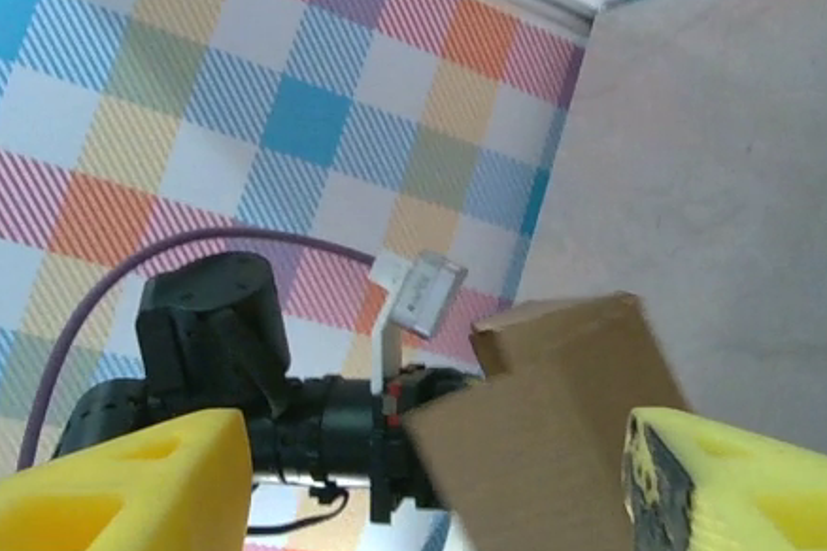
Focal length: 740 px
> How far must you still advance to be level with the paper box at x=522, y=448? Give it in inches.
Around 2.7 inches
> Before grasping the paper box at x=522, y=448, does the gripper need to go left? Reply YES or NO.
NO
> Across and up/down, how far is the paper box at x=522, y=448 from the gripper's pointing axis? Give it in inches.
0.9 inches to the right; 2.9 inches down
